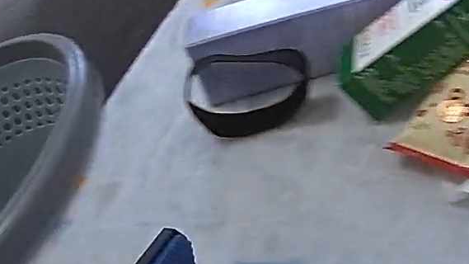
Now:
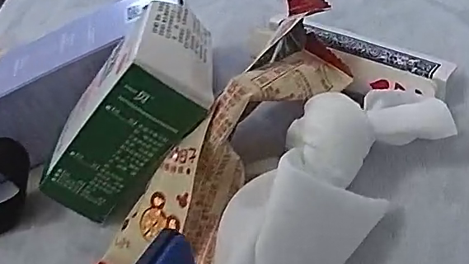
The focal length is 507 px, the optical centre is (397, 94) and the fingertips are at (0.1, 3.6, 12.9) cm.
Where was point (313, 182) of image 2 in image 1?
out of view
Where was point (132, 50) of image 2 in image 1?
out of view
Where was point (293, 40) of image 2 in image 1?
out of view
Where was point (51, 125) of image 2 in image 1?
[333, 45]
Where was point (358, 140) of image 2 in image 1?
out of view
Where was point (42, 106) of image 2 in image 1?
[325, 29]
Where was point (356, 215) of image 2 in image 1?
out of view
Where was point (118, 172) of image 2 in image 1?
[418, 75]
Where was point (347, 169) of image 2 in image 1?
out of view
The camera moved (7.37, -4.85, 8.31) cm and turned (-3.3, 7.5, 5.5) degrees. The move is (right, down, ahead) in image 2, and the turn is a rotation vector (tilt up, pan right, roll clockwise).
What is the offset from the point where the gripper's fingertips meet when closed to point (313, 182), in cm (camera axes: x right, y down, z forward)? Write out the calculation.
Same point in image 1: out of view, so can't triangulate
Depth ≈ 13.9 cm
Right of the camera = (x - centre x) × depth / focal length = (313 - 397) × 13.9 / 507 = -2.3 cm
Down from the camera = (y - centre y) × depth / focal length = (182 - 94) × 13.9 / 507 = 2.4 cm
From the fingertips = (right, down, depth) - fingertips = (-2.3, 2.4, 13.9) - (0.1, 3.6, 12.9) = (-2.4, -1.2, 1.0) cm
Would closing now pinch that exact spot? maybe
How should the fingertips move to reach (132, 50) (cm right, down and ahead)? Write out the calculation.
Same point in image 1: out of view, so can't triangulate
Depth ≈ 13.5 cm
Right of the camera ≈ -7.8 cm
Down from the camera ≈ -1.3 cm
From the fingertips = (right, down, depth) - fingertips = (-7.8, -1.3, 13.5) - (0.1, 3.6, 12.9) = (-7.9, -4.9, 0.6) cm
Would closing now pinch that exact spot? no
